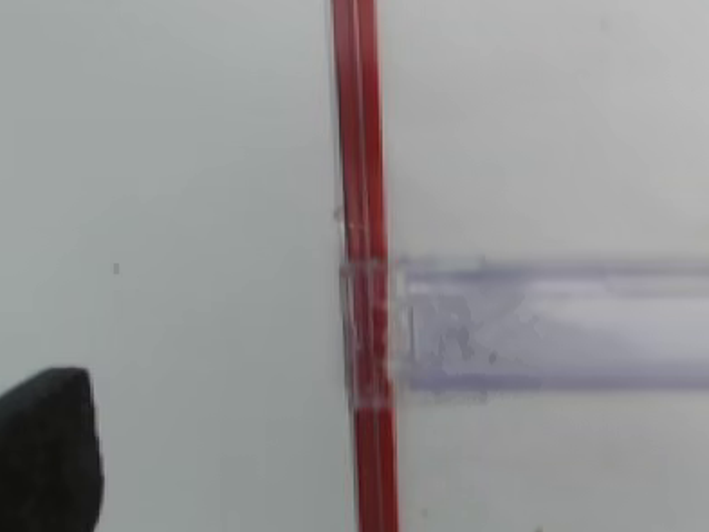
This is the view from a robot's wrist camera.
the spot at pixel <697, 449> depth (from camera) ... 23.4 centimetres
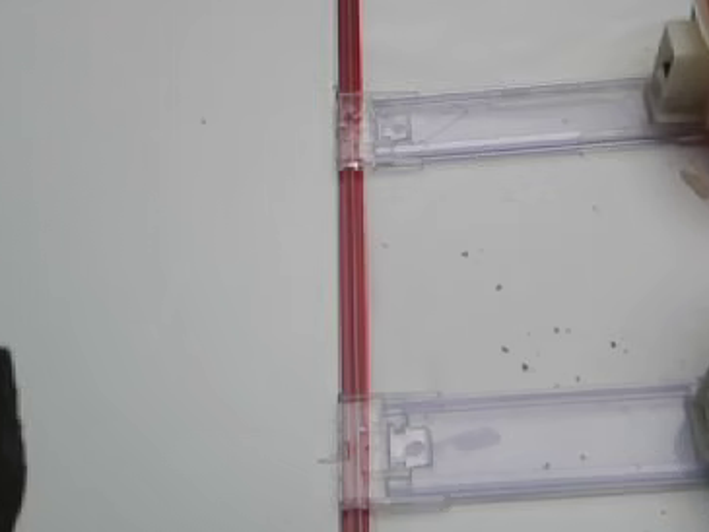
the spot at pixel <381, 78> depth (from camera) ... 41.9 centimetres
